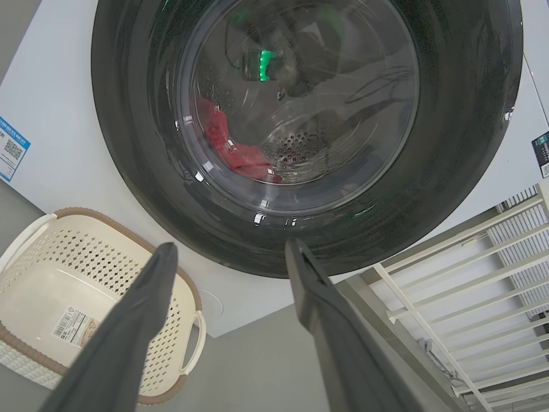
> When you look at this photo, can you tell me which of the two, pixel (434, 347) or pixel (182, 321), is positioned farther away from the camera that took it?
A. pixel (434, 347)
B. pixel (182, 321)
A
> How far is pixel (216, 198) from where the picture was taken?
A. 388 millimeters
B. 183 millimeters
A
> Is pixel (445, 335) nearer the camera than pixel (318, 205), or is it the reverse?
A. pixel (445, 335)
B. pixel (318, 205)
B
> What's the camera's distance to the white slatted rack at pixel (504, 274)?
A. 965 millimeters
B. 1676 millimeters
B
